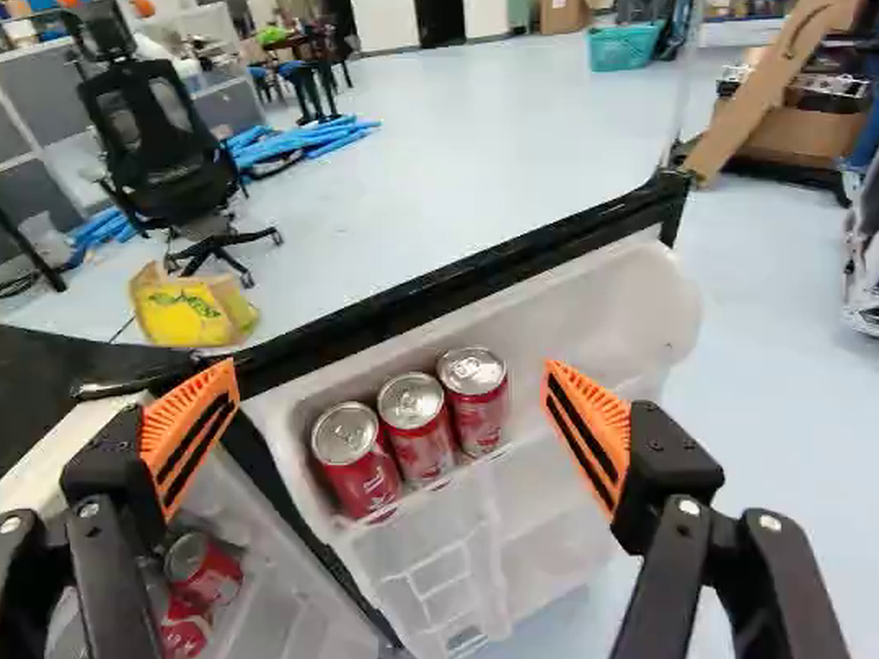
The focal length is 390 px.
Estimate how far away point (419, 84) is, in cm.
468.8
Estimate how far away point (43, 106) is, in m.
2.400
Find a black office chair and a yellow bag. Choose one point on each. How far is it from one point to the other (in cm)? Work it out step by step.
Black office chair: pixel (159, 147), depth ≈ 155.6 cm
Yellow bag: pixel (183, 307), depth ≈ 146.5 cm
Difference across the image ≈ 65.2 cm
Depth difference = 155.6 − 146.5 = 9.1 cm
Distance = √(difference across the image² + depth difference²) = √(65.2² + 9.1²) = 65.8 cm
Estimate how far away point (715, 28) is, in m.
3.502
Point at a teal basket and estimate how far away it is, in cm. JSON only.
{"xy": [625, 49], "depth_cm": 338.1}
